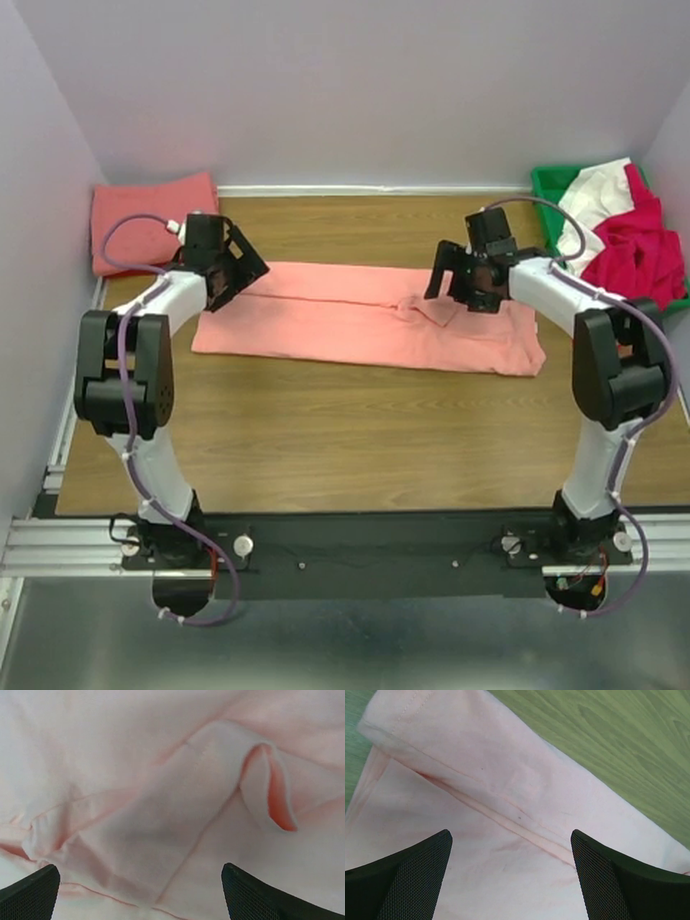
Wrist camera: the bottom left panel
1. How far across, left or right, is the rumpled sleeve at (x=263, y=781) from the jaws?
Right 69 millimetres
2. how far in front of the tool tip is the rumpled sleeve at (x=263, y=781), along the approach
40 millimetres
